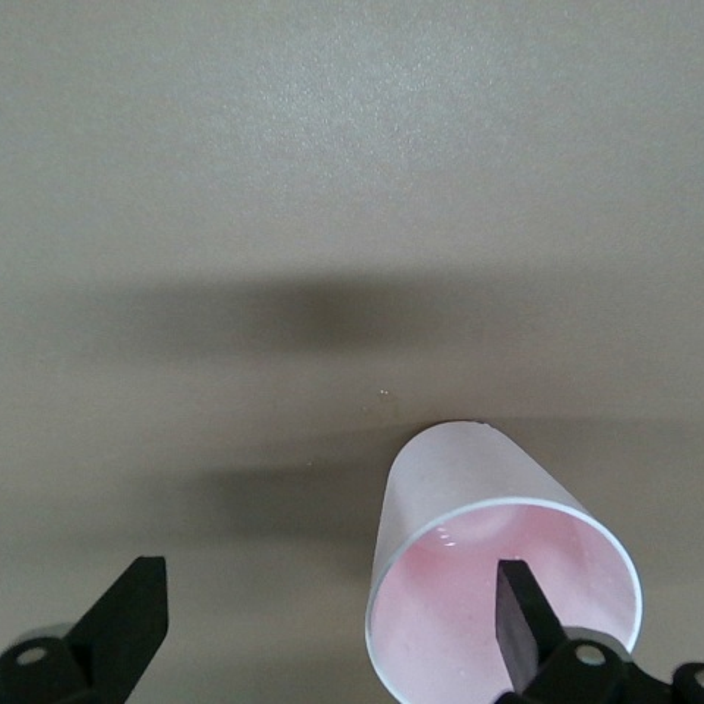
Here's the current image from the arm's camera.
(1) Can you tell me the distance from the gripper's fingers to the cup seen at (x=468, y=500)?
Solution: Around 0.046 meters to the cup seen at (x=468, y=500).
